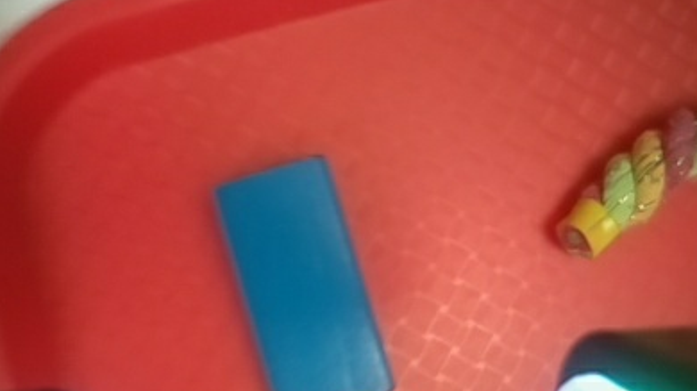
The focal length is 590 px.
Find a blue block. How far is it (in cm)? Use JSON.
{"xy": [283, 220], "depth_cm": 14.2}
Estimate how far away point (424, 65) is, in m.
0.164
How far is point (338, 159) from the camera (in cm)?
16.0
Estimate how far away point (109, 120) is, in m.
0.156
